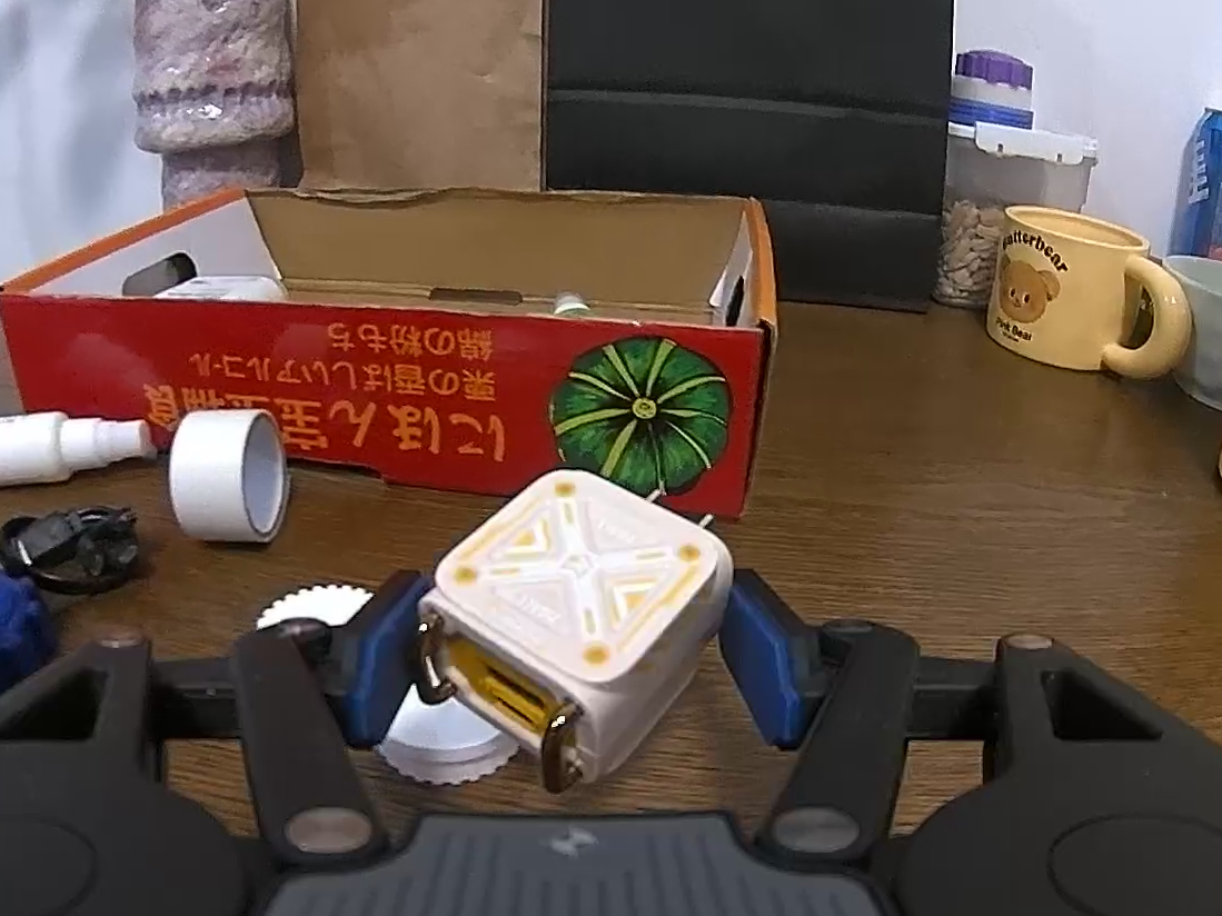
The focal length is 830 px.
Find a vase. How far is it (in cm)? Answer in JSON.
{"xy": [212, 23], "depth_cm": 52.2}
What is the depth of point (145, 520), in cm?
27.2
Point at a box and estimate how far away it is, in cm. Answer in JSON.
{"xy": [416, 355], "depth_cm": 27.5}
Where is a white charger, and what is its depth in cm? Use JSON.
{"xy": [570, 616], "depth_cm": 11.9}
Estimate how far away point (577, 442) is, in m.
0.279
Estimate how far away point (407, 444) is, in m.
0.292
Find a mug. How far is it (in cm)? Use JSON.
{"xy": [1071, 279], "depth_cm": 40.1}
